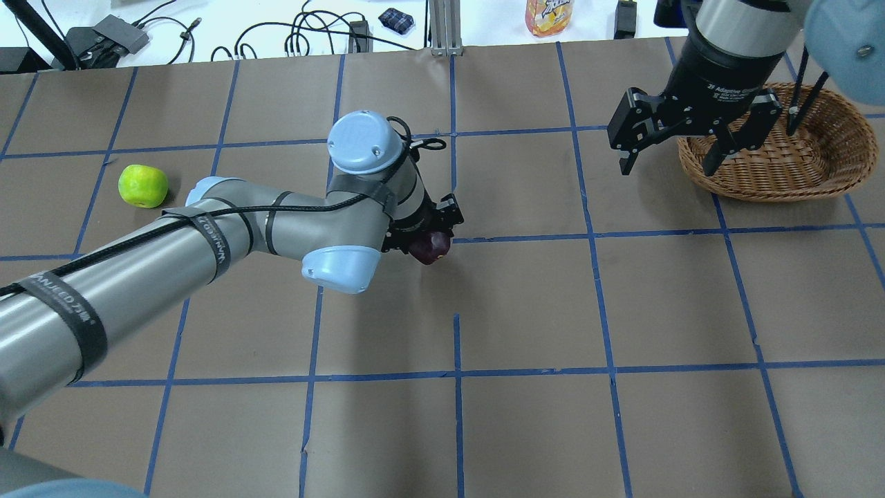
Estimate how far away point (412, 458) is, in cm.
73.8
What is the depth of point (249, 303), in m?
0.859
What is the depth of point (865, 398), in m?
0.741
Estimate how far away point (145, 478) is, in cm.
74.4
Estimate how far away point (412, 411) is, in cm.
76.7
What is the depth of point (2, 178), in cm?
100.1
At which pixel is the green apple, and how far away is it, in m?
(146, 187), 0.900 m
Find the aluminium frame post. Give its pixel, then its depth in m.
(444, 15), 0.973 m
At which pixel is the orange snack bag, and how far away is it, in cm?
(543, 17), 114.8 cm
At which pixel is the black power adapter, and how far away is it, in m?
(361, 38), 1.177 m
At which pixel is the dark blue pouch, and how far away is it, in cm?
(397, 21), 120.6 cm
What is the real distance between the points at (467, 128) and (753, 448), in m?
0.732
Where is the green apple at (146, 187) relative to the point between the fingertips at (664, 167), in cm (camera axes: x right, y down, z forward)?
-80.4, -2.4, 35.6
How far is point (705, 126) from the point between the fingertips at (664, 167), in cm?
8.0
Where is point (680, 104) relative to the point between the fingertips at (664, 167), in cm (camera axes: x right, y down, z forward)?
-2.9, -4.2, -9.5
